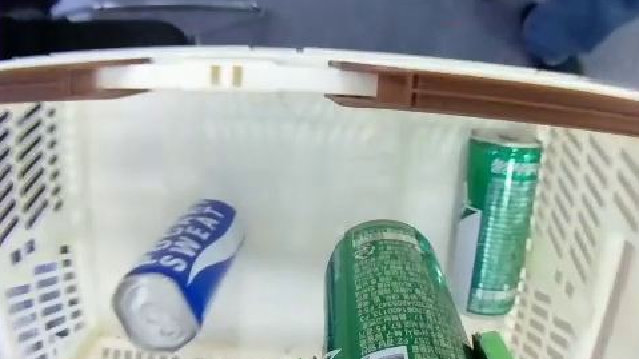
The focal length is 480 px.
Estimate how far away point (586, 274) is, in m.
0.261
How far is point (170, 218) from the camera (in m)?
0.357
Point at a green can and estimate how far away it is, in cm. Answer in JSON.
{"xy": [502, 175], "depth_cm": 31.7}
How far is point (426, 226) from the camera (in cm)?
36.9
